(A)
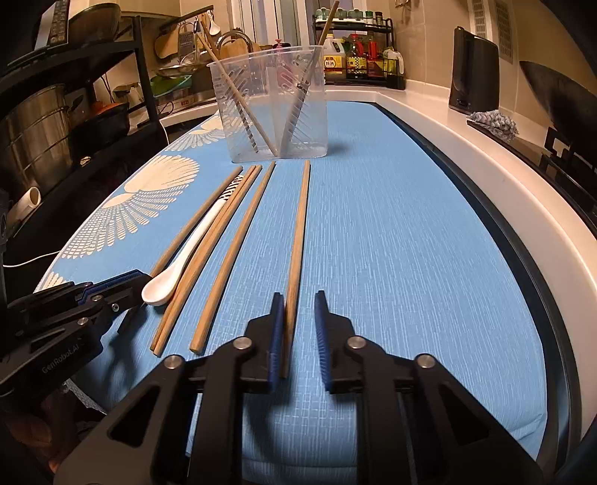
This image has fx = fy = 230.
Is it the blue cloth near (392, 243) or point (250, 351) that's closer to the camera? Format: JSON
{"result": "point (250, 351)"}
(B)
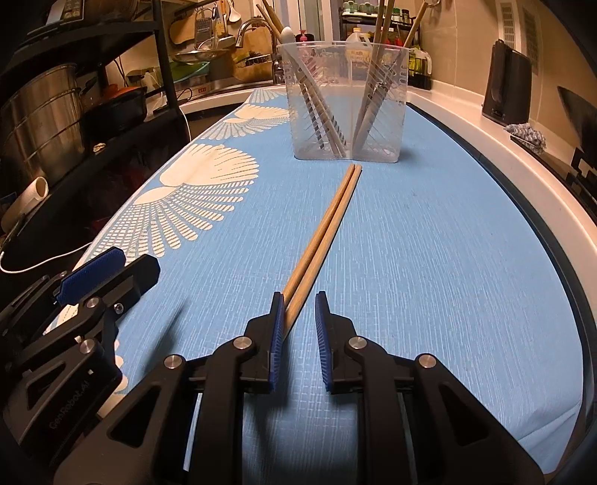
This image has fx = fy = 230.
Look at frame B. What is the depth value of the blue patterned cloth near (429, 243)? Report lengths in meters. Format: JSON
{"result_m": 0.163}
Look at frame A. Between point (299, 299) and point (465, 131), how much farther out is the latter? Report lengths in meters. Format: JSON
{"result_m": 0.109}
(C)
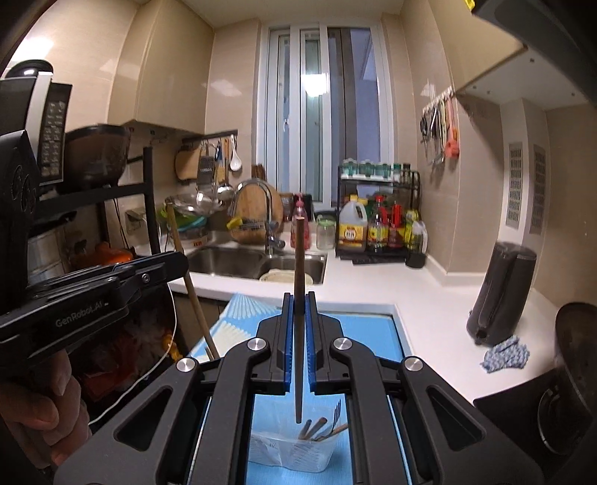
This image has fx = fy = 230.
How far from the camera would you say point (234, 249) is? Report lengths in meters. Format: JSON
{"result_m": 1.217}
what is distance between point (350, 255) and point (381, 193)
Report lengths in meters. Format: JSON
{"result_m": 0.354}
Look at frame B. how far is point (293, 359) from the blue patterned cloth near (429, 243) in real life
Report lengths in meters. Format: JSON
{"result_m": 0.136}
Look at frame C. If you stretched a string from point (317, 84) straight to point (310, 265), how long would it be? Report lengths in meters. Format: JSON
{"result_m": 1.043}
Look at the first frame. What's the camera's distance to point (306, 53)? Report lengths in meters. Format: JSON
{"result_m": 0.203}
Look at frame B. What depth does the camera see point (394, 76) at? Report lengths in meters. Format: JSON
{"result_m": 0.194}
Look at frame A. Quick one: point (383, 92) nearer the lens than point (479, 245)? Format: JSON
{"result": false}
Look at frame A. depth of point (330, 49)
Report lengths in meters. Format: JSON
{"result_m": 0.789}
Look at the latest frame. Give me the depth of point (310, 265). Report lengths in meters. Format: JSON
{"result_m": 1.078}
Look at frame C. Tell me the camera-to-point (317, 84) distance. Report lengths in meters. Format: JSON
{"result_m": 1.109}
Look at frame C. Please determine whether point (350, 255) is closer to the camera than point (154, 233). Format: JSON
{"result": false}
